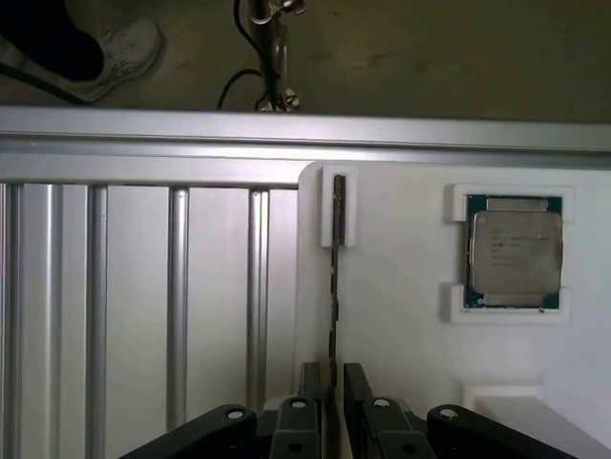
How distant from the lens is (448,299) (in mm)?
178

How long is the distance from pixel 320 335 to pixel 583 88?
1.292 m

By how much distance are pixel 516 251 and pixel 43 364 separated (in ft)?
0.755

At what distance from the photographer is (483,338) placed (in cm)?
18.3

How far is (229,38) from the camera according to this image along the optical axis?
1025mm

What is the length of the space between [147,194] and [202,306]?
2.41 inches

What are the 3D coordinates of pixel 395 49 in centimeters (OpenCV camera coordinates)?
(25.6, -52.0, 105.2)

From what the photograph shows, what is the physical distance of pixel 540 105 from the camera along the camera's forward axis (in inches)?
42.09

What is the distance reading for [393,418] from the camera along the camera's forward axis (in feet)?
0.337

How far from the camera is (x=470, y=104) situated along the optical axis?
1.057 m

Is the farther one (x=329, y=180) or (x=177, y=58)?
(x=177, y=58)

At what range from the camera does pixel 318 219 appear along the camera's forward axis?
0.566 ft

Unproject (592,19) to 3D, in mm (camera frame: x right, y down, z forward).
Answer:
(839, -625, 1088)

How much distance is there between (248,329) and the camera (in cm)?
18.7

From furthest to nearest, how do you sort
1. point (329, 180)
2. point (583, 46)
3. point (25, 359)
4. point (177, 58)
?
point (583, 46)
point (177, 58)
point (25, 359)
point (329, 180)

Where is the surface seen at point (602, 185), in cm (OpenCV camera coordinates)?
(14.9, -2.4, 18.5)

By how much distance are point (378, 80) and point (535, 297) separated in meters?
0.991

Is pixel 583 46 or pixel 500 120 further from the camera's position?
pixel 583 46

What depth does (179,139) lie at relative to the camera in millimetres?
185

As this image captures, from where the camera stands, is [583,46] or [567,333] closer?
[567,333]

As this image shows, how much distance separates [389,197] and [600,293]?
0.382 feet

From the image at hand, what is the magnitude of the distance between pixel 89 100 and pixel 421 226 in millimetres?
1095

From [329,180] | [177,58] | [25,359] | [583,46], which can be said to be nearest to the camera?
[329,180]
